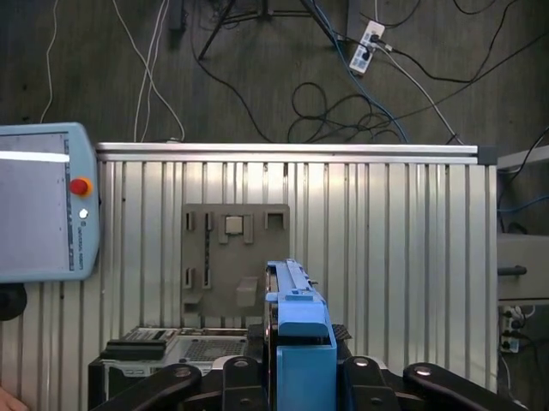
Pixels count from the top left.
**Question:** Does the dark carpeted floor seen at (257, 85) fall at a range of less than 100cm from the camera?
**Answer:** no

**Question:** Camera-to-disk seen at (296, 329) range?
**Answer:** about 12cm

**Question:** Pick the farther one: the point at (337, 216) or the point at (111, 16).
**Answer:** the point at (111, 16)

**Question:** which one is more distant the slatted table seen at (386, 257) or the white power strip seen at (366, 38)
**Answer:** the white power strip

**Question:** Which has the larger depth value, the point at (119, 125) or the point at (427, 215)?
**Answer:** the point at (119, 125)

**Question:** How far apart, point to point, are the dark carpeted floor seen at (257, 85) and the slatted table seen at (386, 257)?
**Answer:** about 111cm

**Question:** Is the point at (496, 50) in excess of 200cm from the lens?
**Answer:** no

